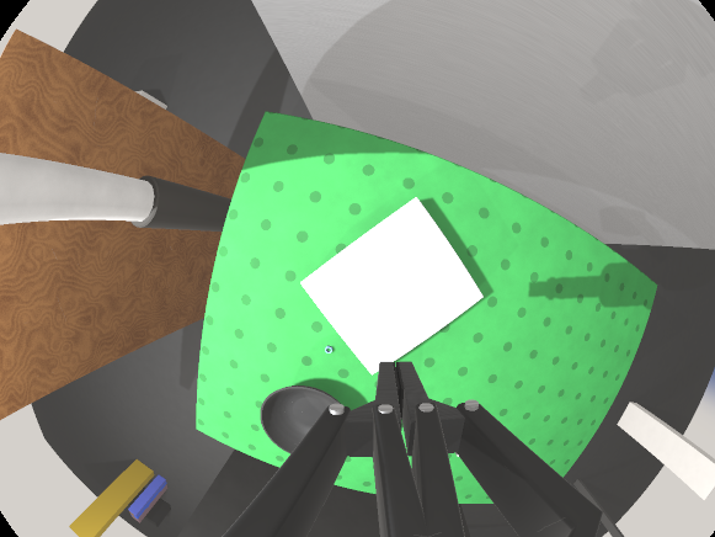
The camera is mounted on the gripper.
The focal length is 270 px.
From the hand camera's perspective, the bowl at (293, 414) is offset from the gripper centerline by 197 millimeters down.
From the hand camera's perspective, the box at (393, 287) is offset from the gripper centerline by 13 millimeters up.
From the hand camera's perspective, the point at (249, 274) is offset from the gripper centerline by 25 millimeters up.
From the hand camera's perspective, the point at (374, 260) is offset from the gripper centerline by 45 millimeters up.
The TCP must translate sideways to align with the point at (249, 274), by 187 millimeters left.
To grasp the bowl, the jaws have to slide left.
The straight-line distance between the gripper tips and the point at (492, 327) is 293 millimeters.
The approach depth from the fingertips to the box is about 200 millimeters.
